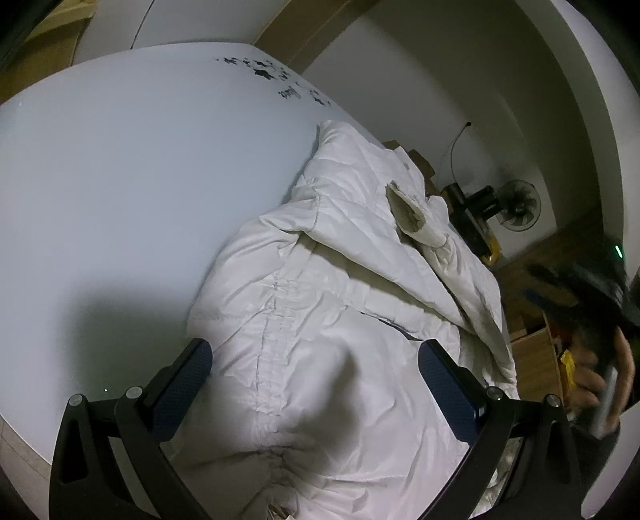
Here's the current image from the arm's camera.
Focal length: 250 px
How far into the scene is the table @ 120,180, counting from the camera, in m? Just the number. 0.14
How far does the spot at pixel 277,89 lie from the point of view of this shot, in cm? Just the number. 40
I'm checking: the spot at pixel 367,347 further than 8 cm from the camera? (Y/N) Y
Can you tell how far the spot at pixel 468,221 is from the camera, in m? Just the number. 1.69
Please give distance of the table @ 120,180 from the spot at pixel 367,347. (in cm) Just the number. 24
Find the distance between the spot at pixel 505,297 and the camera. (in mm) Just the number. 2073
